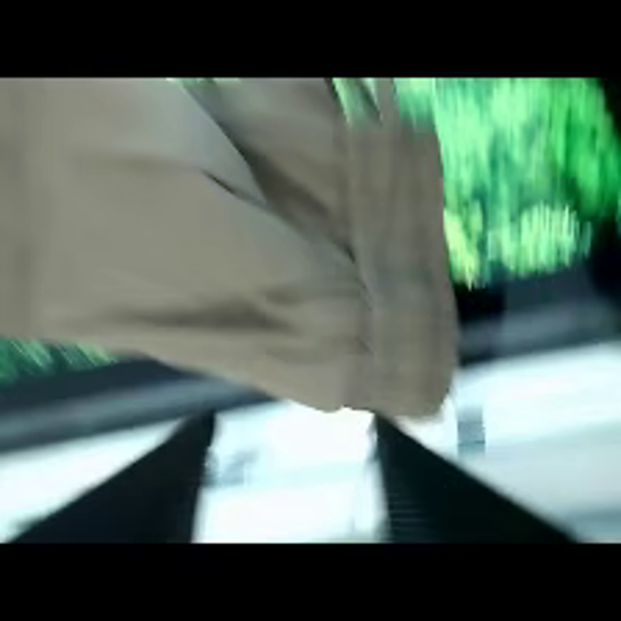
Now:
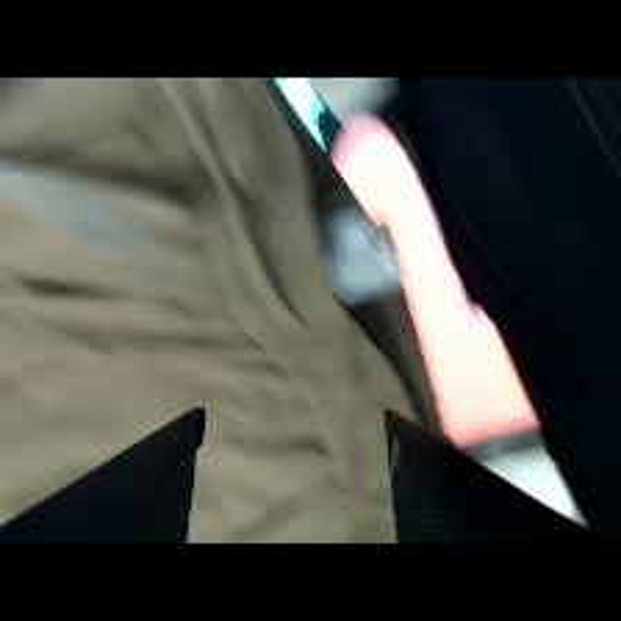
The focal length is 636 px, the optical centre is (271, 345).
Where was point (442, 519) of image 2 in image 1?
on the gripper
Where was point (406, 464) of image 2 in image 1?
on the gripper
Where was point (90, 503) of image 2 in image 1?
on the gripper
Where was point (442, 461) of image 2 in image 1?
on the gripper
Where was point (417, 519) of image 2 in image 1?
on the gripper
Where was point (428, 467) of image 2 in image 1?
on the gripper
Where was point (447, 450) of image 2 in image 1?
on the gripper
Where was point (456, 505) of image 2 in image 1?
on the gripper
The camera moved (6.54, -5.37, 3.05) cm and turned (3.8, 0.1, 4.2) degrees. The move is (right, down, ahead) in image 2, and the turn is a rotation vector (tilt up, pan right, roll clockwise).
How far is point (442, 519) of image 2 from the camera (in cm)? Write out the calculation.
Match in image 1: it moves with the camera, so can't triangulate
Depth ≈ 12.3 cm
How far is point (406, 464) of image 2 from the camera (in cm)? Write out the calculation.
Match in image 1: it moves with the camera, so can't triangulate
Depth ≈ 14.4 cm
